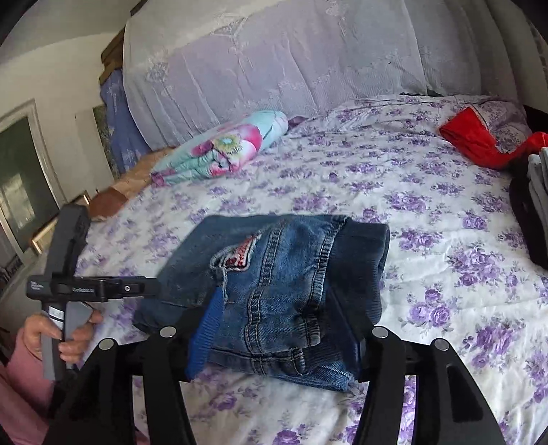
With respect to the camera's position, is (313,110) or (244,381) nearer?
(244,381)

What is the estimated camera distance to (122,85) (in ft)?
3.649

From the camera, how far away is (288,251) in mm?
168

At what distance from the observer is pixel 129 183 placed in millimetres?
776

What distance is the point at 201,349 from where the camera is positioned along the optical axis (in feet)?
0.241

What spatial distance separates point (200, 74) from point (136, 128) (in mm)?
731

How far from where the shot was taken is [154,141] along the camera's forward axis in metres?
1.155

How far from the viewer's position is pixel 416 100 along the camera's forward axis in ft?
1.817

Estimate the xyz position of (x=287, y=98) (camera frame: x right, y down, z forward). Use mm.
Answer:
(55, -517, 820)

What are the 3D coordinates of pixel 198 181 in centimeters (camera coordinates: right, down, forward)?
(-23.4, -13.0, 66.1)

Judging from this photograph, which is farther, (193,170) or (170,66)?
(170,66)

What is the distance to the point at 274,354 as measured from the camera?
0.395ft

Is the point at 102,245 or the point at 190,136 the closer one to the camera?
the point at 102,245

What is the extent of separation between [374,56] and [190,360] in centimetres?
88.4

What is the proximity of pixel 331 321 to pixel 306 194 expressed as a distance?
1.051 ft

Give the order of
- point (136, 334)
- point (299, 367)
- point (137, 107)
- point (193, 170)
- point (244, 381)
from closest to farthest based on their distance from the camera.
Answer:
point (299, 367)
point (244, 381)
point (136, 334)
point (193, 170)
point (137, 107)

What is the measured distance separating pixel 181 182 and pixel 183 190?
10.1cm

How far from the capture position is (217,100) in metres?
0.910

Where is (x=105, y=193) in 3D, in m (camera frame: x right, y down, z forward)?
(-0.695, -0.129, 0.723)

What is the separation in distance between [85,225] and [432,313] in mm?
385

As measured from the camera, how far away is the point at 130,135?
128.6cm

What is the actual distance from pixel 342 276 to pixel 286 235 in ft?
0.194

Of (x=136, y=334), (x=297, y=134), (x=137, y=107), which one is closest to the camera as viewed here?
(x=136, y=334)
